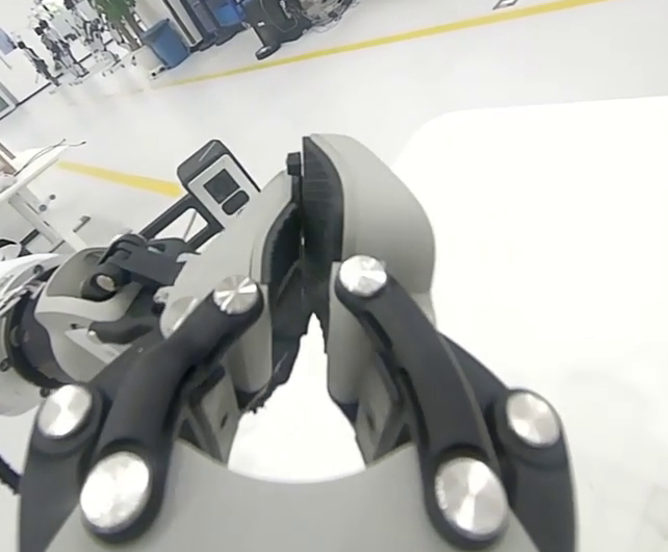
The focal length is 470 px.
(1) Camera distance of the point at <221, 41>?
Solution: 4.70 meters
(2) Calculate the distance from the point at <368, 19> to the point at <135, 6>.
Solution: 3.23 meters
(3) Compute the depth of the point at <237, 29> in camera coordinates.
Solution: 4.55 meters
